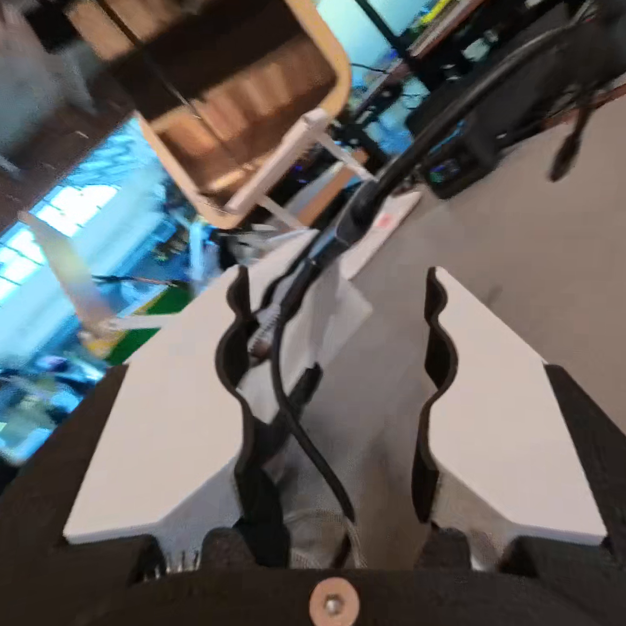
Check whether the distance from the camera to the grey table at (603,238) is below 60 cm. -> Yes.
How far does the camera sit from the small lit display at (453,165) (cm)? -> 43.1 cm.
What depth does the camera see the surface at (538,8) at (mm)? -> 2063 mm.
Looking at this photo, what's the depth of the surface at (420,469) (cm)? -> 7.4 cm.
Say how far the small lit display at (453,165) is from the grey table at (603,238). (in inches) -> 9.2 in.
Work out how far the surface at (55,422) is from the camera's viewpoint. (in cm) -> 489.6 cm.
